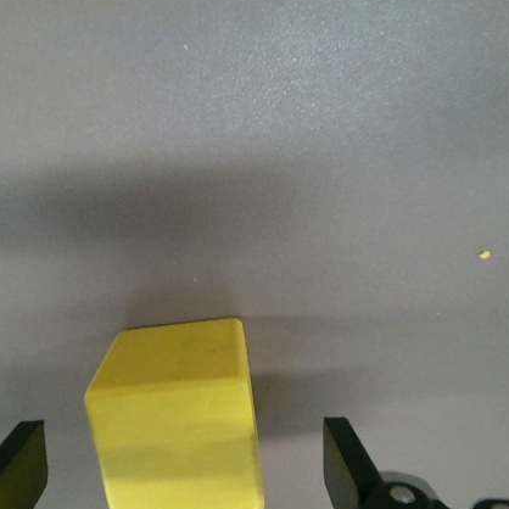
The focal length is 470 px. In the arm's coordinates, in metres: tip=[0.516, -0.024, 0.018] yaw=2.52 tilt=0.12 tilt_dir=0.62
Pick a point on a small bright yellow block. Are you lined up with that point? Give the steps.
Small bright yellow block: pixel (168, 395)
Where the gripper would land: (185, 427)
Offset right in the image ≈ -0.003 m
Offset up in the image ≈ 0.023 m
Image right, in the arm's axes = (cos(yaw), sin(yaw)) = (cos(2.52), sin(2.52)) = (-0.813, 0.582)
Image up, in the arm's axes = (-sin(yaw), cos(yaw)) = (-0.582, -0.813)
Move = offset right × image right + offset up × image up = -0.003 × (-0.813, 0.582) + 0.023 × (-0.582, -0.813) = (-0.011, -0.020) m
Goal = tip + move = (0.516, -0.024) + (-0.011, -0.020) = (0.505, -0.044) m
Length of the move = √((-0.011)² + (-0.020)²) = 0.023 m
Lined up (within 0.02 m)? 0.023 ≥ 0.02, so no
